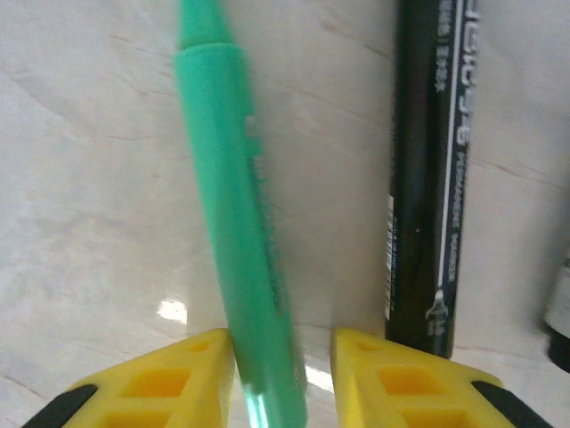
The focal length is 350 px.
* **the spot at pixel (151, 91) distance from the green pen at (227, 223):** 3.5 centimetres
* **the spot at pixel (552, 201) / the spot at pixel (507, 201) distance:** 1.0 centimetres
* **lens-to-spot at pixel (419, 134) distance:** 6.9 centimetres
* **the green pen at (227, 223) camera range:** 7.7 centimetres
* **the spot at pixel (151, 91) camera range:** 8.0 centimetres
